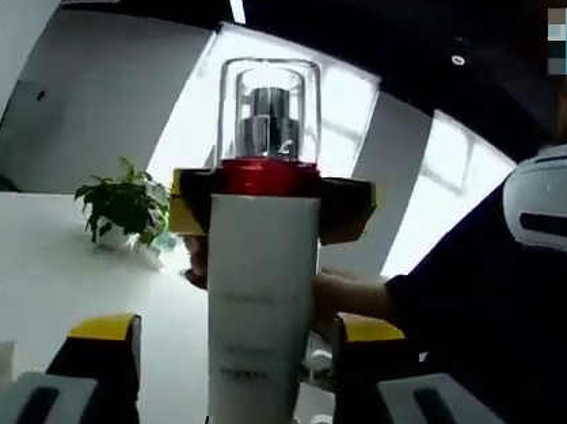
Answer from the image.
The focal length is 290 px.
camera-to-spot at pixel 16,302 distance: 406mm
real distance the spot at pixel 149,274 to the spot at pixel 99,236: 249mm
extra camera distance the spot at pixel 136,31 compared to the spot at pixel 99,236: 1385mm
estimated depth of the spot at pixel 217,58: 2461mm
